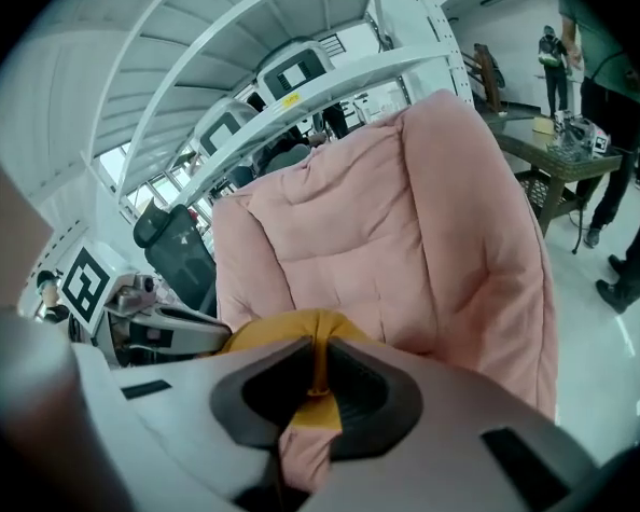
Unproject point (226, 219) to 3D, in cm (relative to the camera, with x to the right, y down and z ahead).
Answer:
(-24.5, -9.7, 38.8)

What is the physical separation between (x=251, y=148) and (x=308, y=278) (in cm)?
106.2

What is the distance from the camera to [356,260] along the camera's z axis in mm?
363

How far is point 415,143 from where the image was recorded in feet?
0.733

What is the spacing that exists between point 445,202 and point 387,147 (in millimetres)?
139

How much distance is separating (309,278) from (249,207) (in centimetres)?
23.9

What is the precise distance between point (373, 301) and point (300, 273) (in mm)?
193

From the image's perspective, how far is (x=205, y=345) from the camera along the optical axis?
0.132m

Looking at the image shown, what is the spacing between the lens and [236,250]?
1.246 feet

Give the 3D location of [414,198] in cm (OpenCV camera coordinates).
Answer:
(17.7, -10.8, 27.3)

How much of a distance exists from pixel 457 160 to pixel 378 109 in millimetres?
3510

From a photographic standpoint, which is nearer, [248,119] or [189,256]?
[248,119]

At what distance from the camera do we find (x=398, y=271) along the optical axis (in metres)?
0.312

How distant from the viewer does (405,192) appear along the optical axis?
10.78 inches

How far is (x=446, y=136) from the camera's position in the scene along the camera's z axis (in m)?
0.174

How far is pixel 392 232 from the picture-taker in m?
0.300

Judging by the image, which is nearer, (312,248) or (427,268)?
(427,268)

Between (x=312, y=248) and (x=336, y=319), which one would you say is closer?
(x=336, y=319)

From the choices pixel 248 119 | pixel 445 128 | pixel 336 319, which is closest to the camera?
pixel 336 319

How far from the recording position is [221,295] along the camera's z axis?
0.371 m

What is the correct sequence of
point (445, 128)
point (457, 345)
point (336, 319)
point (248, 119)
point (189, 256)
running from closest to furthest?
1. point (336, 319)
2. point (445, 128)
3. point (457, 345)
4. point (248, 119)
5. point (189, 256)

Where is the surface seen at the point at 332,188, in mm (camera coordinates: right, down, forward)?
(24, -130, 297)

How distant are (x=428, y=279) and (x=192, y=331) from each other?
37.1 cm
